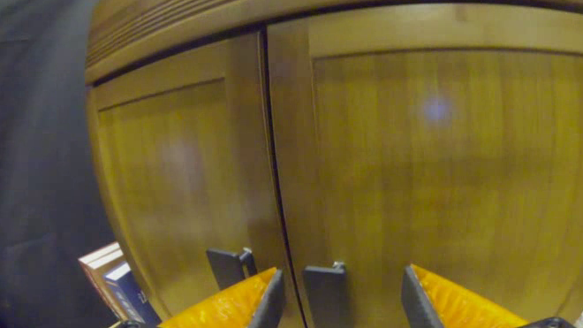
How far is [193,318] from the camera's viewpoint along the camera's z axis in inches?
3.84

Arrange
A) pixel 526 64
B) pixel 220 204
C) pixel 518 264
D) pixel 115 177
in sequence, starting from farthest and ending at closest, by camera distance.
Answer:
pixel 115 177
pixel 220 204
pixel 518 264
pixel 526 64

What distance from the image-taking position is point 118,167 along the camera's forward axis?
28.8cm

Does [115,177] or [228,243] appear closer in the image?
[228,243]

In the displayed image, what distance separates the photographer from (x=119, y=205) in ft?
1.015

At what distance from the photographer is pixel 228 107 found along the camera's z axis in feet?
0.677

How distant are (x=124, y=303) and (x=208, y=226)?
0.377 m

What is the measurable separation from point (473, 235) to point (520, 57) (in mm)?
143

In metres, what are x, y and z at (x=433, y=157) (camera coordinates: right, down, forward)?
(0.089, -0.004, 0.163)

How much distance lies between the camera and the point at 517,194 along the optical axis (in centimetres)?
14.4

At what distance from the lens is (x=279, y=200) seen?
0.216 meters

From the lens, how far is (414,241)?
18.2cm

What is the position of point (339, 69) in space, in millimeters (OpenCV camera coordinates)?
(29, -69, 171)

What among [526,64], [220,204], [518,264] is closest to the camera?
[526,64]

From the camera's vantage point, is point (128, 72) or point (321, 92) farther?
point (128, 72)

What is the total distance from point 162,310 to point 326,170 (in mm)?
396

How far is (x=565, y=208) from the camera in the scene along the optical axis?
12.8 centimetres

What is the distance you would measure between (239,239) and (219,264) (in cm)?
3.6

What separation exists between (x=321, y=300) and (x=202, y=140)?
0.584 ft

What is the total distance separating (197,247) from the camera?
26.8 cm

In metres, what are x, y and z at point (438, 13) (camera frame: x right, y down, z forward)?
(0.086, -0.106, 0.134)

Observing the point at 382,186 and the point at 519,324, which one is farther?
the point at 382,186

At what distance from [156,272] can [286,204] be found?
25.0 centimetres
